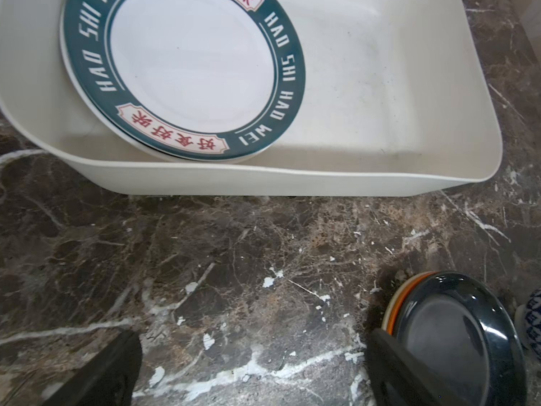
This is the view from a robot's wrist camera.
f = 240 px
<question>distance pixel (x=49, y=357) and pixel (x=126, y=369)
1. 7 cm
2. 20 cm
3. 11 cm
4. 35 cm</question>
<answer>3. 11 cm</answer>
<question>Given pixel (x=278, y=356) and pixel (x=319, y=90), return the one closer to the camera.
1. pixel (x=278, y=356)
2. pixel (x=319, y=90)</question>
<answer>1. pixel (x=278, y=356)</answer>
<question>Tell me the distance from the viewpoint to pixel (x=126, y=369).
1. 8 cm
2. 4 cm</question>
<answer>1. 8 cm</answer>
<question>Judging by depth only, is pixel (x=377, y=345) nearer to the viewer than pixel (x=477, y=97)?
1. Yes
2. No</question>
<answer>1. Yes</answer>
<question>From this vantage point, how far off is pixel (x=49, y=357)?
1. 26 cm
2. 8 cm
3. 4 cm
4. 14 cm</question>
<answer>4. 14 cm</answer>
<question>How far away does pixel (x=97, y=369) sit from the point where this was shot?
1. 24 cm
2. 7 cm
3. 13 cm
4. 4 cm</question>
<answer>2. 7 cm</answer>
